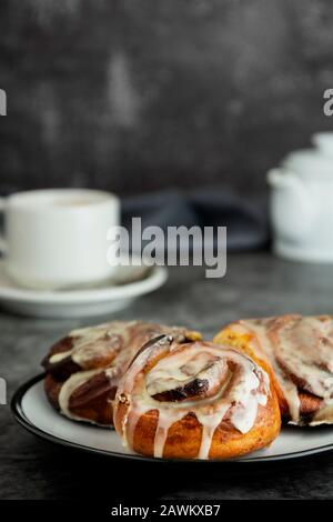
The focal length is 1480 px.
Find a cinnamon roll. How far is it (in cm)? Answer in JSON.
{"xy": [195, 402], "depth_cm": 82.0}
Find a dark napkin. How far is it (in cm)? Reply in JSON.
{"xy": [204, 213], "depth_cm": 147.6}
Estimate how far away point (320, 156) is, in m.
1.389
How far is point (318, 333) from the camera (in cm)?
88.8
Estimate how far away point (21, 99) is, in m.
1.652
